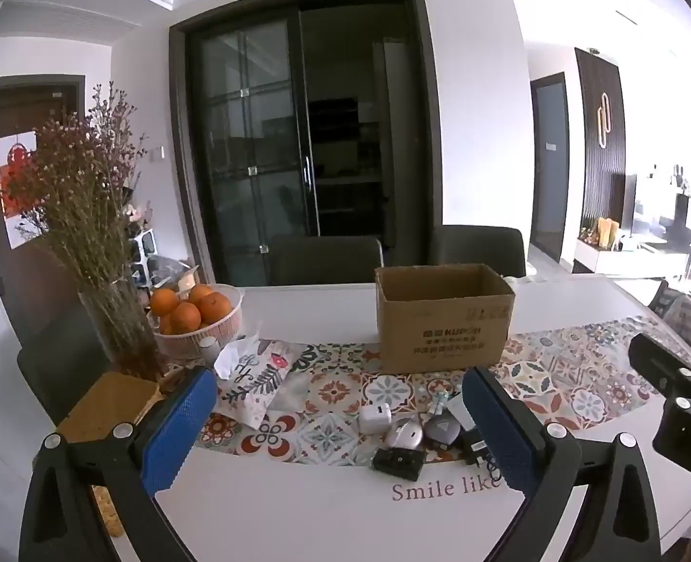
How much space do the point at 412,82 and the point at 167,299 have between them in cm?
171.6

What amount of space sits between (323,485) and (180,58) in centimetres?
217.1

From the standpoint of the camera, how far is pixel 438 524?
0.834 feet

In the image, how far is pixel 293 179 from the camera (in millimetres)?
1668

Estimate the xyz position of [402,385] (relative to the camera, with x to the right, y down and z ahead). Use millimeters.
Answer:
(100, 182, 490)

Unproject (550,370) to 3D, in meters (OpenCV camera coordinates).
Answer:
(0.402, 0.173, 0.461)

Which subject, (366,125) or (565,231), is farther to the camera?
(565,231)

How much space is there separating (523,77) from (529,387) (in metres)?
1.716

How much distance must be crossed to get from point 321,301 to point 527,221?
1.465 metres

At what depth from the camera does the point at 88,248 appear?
13.28 inches

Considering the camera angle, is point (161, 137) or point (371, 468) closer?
point (371, 468)

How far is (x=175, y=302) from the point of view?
0.648 metres

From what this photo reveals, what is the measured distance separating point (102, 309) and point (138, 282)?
5.220 feet

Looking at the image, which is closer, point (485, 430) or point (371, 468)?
point (485, 430)

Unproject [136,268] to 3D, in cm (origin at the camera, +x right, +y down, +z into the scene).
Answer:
(-138.1, -8.9, 161.9)

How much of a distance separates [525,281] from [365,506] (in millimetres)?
798

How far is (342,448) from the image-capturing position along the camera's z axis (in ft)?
1.249

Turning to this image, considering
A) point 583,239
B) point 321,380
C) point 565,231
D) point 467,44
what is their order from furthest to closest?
point 565,231 > point 583,239 > point 467,44 > point 321,380

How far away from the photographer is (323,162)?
5.913ft

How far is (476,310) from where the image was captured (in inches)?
17.80

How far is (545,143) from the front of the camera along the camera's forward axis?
2911 millimetres

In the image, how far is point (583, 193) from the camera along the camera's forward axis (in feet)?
6.861

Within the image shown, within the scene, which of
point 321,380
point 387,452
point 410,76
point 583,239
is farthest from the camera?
point 583,239
